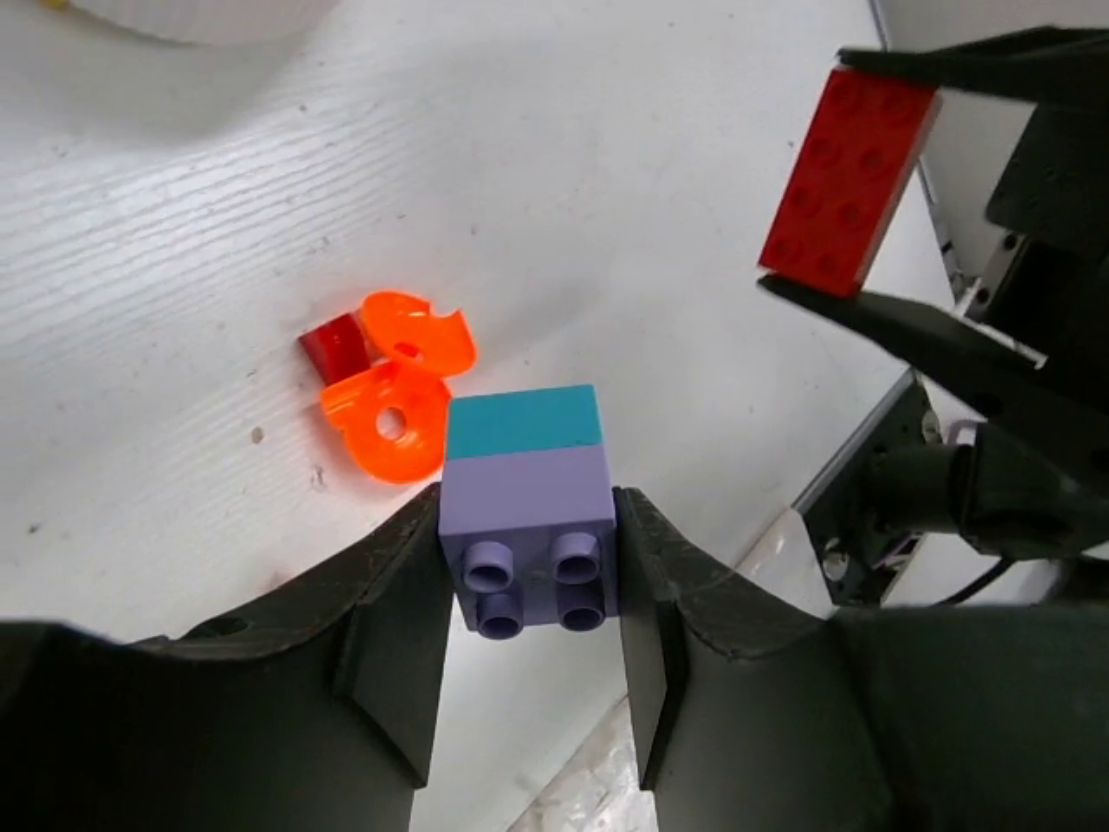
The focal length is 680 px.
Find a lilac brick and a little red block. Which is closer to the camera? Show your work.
Lilac brick: at (525, 519), depth ≈ 12.2 cm
Little red block: at (872, 122), depth ≈ 19.9 cm
Comparison: 12.2 < 19.9
Closer to the camera: lilac brick
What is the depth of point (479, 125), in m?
0.307
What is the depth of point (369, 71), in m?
0.276
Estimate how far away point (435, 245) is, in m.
0.292
